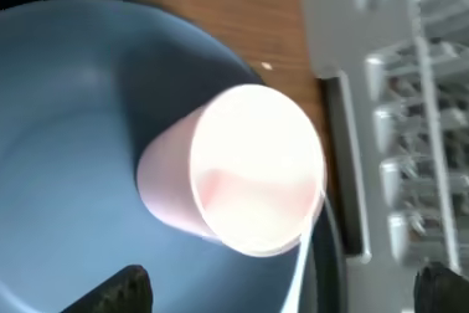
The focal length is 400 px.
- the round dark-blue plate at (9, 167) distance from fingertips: 16 centimetres
